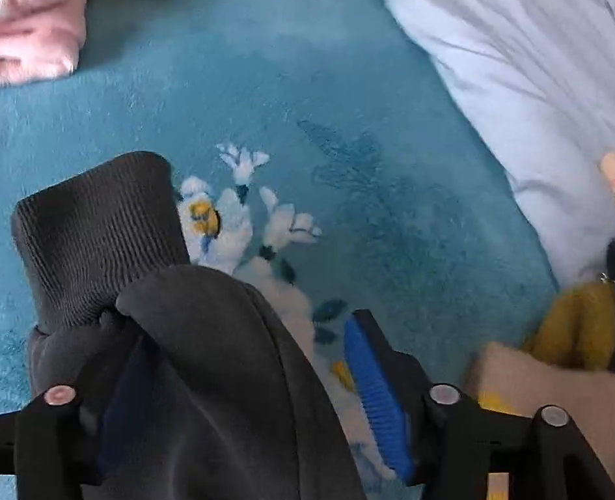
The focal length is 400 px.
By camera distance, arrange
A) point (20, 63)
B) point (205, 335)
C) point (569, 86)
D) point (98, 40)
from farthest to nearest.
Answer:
1. point (569, 86)
2. point (98, 40)
3. point (20, 63)
4. point (205, 335)

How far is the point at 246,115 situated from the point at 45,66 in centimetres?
16.0

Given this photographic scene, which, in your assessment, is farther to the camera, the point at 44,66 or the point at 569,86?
the point at 569,86

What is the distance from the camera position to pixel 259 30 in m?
0.31

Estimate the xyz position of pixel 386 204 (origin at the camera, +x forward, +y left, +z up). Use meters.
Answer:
(0.281, -0.056, 0.032)

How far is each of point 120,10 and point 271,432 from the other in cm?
35.0

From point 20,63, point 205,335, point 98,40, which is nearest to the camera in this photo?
point 205,335

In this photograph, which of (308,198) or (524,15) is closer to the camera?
(308,198)

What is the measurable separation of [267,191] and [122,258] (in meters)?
0.14

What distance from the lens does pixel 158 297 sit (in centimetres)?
11.3

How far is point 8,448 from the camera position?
0.06 meters

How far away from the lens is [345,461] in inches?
3.98

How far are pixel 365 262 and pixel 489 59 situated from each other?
227 millimetres

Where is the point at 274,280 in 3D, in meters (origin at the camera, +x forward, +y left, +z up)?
(0.237, 0.019, -0.018)

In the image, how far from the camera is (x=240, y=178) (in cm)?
25.5

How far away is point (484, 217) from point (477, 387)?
14.0 cm

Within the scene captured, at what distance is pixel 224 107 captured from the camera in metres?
0.27

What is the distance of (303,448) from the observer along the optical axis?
0.331 ft

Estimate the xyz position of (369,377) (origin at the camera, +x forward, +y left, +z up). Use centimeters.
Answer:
(9.8, -1.7, -3.3)

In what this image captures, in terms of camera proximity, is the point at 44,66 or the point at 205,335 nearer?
the point at 205,335

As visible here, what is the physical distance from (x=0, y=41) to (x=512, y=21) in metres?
0.48

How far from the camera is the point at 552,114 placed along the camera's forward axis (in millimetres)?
297

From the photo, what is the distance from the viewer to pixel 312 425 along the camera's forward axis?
0.346ft
